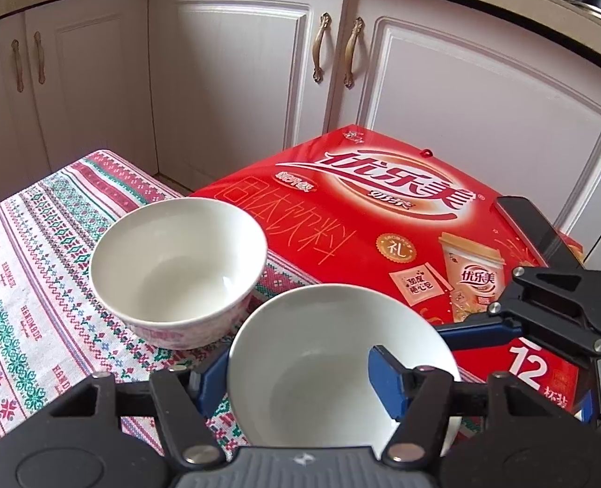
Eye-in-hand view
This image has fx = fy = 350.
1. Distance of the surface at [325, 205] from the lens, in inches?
13.9
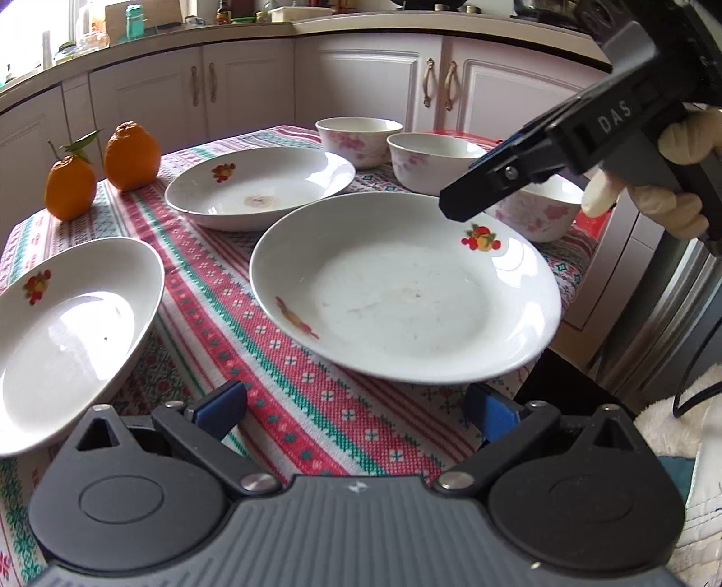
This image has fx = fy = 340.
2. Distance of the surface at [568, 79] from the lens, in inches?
20.1
